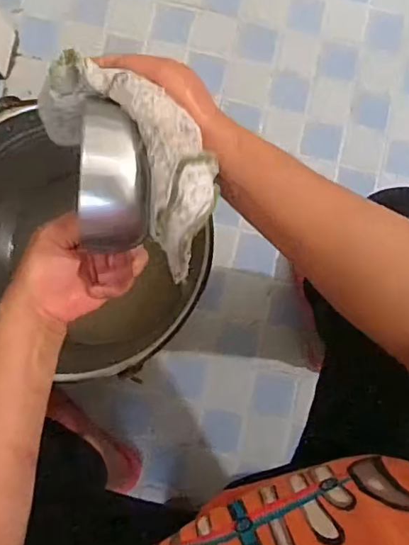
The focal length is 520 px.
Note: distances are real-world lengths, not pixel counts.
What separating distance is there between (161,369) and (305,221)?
53.4 centimetres

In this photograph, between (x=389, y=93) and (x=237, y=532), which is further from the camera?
(x=389, y=93)

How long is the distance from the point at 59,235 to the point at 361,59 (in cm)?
72.5

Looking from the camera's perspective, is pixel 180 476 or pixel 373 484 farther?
pixel 180 476

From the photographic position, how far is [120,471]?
32.20 inches

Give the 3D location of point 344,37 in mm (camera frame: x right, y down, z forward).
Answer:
(249, -416, 921)

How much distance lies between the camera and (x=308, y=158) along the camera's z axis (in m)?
0.90

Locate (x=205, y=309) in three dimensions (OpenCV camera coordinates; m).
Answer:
(0.003, 0.061, 0.858)

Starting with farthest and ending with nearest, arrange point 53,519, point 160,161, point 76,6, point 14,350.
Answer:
point 76,6, point 53,519, point 14,350, point 160,161

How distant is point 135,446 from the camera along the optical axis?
2.723ft

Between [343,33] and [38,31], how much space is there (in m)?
0.53

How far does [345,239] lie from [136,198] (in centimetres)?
15.0

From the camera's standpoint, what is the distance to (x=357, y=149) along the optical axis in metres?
0.91

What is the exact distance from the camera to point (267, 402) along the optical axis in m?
0.85

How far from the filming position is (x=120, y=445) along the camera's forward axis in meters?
0.82

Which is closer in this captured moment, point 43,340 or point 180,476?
point 43,340

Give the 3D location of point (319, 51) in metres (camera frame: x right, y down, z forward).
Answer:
(0.204, -0.391, 0.923)

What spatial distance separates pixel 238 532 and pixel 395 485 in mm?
106

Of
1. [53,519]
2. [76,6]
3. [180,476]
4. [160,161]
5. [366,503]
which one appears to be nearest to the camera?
[366,503]

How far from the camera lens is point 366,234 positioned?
36.3 cm

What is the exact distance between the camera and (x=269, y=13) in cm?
92.7

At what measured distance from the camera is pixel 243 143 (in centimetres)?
37.2

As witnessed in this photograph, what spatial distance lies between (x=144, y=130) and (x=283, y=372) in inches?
23.38
